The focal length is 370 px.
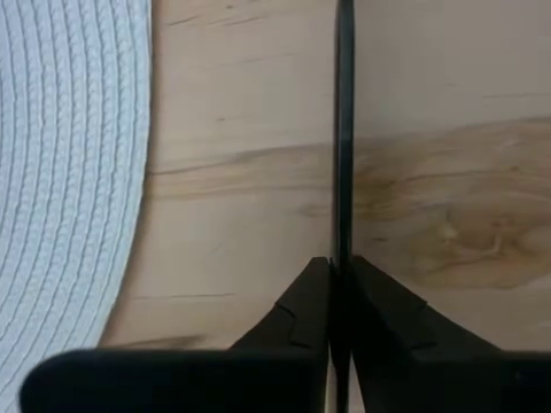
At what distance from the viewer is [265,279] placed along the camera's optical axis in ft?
0.359

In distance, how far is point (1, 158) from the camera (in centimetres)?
12.2

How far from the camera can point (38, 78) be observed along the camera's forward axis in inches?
4.60

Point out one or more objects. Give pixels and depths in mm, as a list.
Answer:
- white woven placemat (35, 149): 120 mm
- dark knife (341, 126): 100 mm

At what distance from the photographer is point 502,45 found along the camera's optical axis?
0.295ft

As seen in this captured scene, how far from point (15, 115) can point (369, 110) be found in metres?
0.107

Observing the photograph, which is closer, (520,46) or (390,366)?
(390,366)

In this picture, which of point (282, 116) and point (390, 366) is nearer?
point (390, 366)

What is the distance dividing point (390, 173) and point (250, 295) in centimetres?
5.3

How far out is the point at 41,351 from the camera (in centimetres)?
12.7

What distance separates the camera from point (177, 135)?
0.366 feet

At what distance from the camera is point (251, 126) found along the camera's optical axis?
0.106 m

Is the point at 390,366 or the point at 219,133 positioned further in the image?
the point at 219,133

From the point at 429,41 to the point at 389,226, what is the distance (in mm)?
49

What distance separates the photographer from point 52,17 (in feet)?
0.376

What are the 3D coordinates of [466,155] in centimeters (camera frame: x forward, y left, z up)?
(9.4, -5.0, 1.3)

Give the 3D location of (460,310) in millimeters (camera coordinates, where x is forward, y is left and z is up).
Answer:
(98, -51, -28)

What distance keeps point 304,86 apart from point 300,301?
0.059 metres
